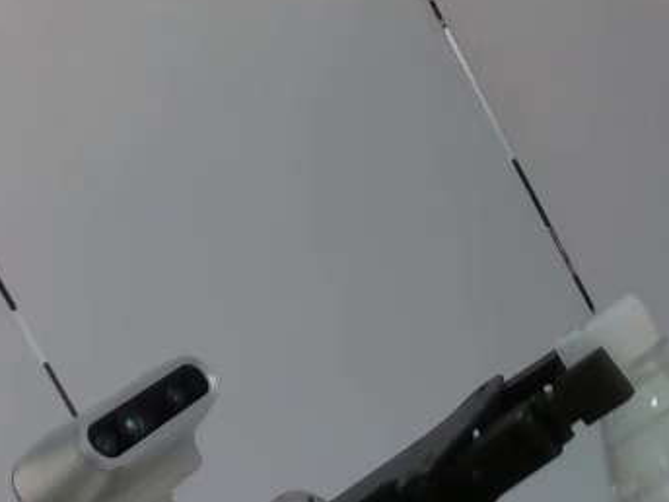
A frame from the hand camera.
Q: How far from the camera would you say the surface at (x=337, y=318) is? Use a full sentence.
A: In this image, the depth of the surface at (x=337, y=318) is roughly 92.4 cm.
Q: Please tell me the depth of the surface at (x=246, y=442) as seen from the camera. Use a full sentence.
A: The camera's distance to the surface at (x=246, y=442) comes out to 89.5 cm.
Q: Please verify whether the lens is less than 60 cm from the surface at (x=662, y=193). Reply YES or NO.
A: NO.
